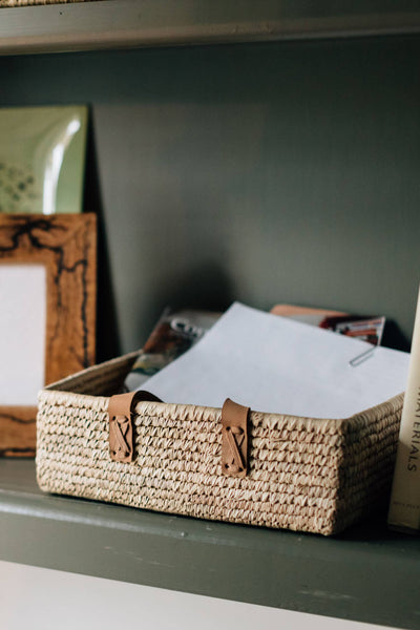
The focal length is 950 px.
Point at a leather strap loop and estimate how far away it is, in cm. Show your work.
Position in the image: (234, 439)
Opposite edges: (232, 400), (234, 476)
Size in pixels = sqrt((234 - 232)**2 + (476 - 400)**2) = 76 px
True size ~ 8.0 cm
Distance = focal length * true size / size in pixels = 950 * 8.0 / 76 = 100.0 cm
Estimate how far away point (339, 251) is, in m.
1.317
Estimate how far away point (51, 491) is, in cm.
111.0
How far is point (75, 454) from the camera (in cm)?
108.1
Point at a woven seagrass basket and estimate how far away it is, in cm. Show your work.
Position in the image: (191, 457)
Opposite edges: (40, 438), (390, 479)
Size in pixels = sqrt((390 - 40)**2 + (479 - 438)**2) = 352 px
True size ~ 38.0 cm
Distance = focal length * true size / size in pixels = 950 * 38.0 / 352 = 102.6 cm
